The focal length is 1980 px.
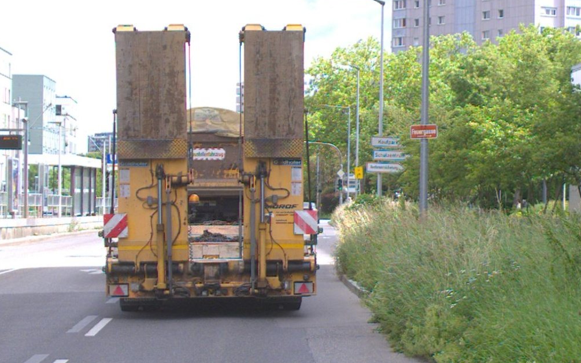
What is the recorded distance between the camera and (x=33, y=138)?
7264cm

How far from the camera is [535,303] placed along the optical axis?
589 inches

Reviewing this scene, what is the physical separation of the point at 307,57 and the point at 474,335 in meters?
8.29

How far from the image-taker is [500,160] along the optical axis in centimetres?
4608

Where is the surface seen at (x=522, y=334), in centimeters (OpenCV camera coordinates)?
(158, 103, 1341)

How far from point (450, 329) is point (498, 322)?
6.49ft

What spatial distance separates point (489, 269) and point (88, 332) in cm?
659

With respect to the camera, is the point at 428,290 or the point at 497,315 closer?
the point at 497,315

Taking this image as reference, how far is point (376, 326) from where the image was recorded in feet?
73.7

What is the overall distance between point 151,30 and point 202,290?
308cm

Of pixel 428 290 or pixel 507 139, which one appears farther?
pixel 507 139

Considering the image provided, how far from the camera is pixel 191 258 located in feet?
76.1

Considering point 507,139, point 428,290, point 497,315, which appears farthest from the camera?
point 507,139

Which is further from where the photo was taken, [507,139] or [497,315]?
[507,139]

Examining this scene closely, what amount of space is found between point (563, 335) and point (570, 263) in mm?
3739

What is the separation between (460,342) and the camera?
16.1 meters

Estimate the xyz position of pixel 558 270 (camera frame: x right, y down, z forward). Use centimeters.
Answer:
(224, 74, 1654)

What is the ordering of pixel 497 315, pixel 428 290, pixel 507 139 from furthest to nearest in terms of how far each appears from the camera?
pixel 507 139 > pixel 428 290 > pixel 497 315

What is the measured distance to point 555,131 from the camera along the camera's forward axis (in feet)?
124

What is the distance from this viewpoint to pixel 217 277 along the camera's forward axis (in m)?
23.5

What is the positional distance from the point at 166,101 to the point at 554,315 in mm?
9973

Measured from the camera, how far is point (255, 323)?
76.8 feet

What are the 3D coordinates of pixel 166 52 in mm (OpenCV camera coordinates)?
(-1446, -1488, 23048)
